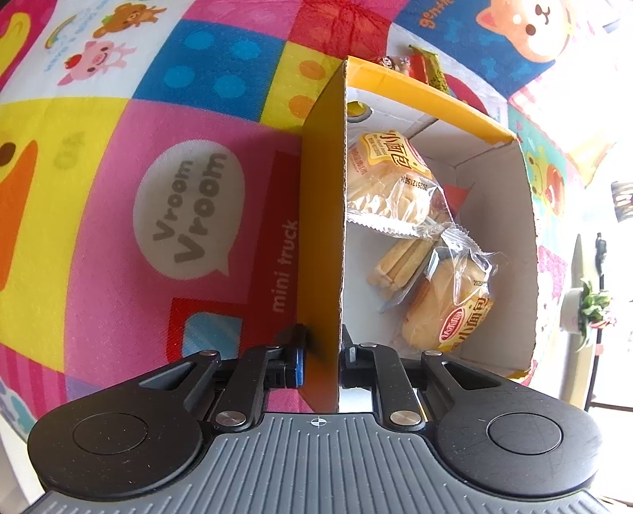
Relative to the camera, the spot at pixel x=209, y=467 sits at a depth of 1.7 in.
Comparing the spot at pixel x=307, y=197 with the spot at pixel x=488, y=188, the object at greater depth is the spot at pixel x=488, y=188.
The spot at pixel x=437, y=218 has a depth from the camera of 6.3 in.
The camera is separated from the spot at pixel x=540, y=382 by 12.0 in.
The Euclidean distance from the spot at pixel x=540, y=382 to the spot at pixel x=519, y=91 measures 16.0 in.
